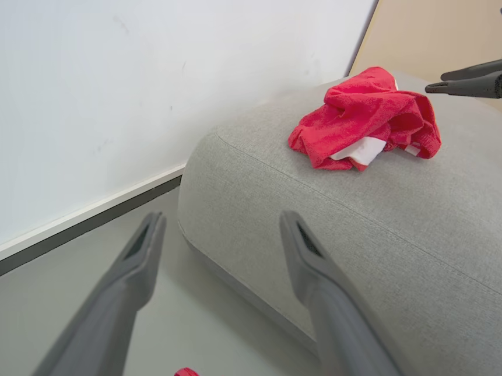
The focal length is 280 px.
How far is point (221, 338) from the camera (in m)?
0.529
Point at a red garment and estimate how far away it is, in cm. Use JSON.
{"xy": [368, 110], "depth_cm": 36.7}
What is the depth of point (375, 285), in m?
0.347
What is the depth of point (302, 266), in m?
0.081
